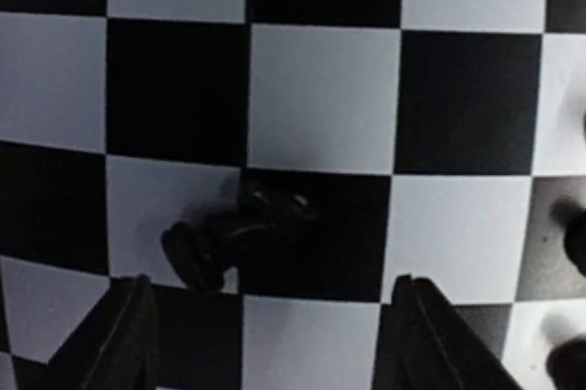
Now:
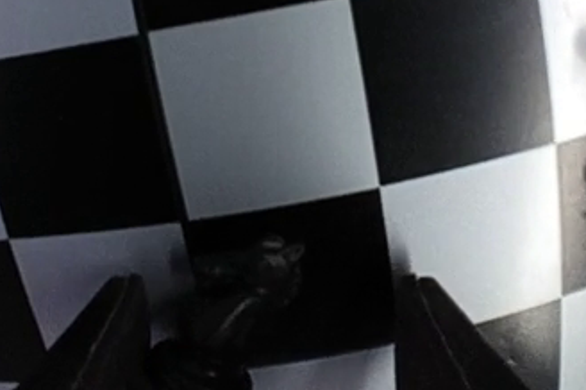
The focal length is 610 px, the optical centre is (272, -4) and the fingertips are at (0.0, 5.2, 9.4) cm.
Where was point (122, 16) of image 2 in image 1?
[235, 8]
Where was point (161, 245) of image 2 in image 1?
[222, 180]
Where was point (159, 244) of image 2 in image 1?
[221, 178]
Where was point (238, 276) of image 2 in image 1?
[268, 206]
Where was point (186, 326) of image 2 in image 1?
[209, 220]
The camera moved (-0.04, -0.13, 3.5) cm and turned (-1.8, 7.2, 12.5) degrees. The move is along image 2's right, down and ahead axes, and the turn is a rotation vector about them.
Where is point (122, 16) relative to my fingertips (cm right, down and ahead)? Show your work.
In image 1: (235, 8)
Lens distortion: too large to triangulate
Depth: about 9.3 cm
Right of the camera = (x - centre x) * depth / focal length = (122 - 272) * 9.3 / 610 = -2.3 cm
Down from the camera = (y - centre y) * depth / focal length = (16 - (-4)) * 9.3 / 610 = 0.3 cm
Offset = (right, down, depth) - fingertips = (-2.3, 0.3, 9.3) - (0.0, 5.2, 9.4) = (-2.3, -4.9, -0.1) cm
Between the fingers? no
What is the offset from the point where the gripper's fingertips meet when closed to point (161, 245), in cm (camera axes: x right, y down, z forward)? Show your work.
In image 1: (222, 180)
Lens distortion: too large to triangulate
Depth: about 9.5 cm
Right of the camera: about -1.8 cm
Down from the camera: about 4.1 cm
Offset = (right, down, depth) - fingertips = (-1.8, 4.1, 9.5) - (0.0, 5.2, 9.4) = (-1.8, -1.1, 0.1) cm
Between the fingers? maybe
